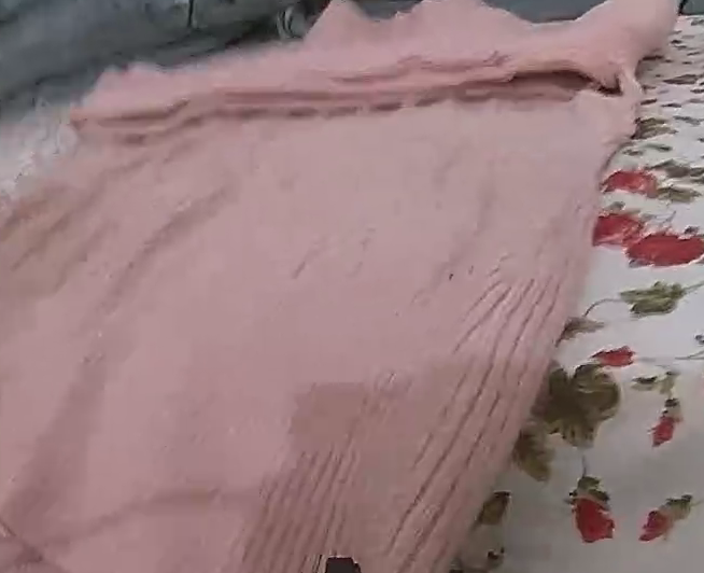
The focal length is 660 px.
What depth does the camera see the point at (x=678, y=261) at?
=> 16.6cm
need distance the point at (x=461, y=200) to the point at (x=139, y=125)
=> 26.6cm
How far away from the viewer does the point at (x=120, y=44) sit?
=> 65.8cm
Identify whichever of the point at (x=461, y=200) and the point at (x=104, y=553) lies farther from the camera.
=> the point at (x=461, y=200)
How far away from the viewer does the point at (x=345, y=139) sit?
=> 30.3cm
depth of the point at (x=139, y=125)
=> 40.4cm
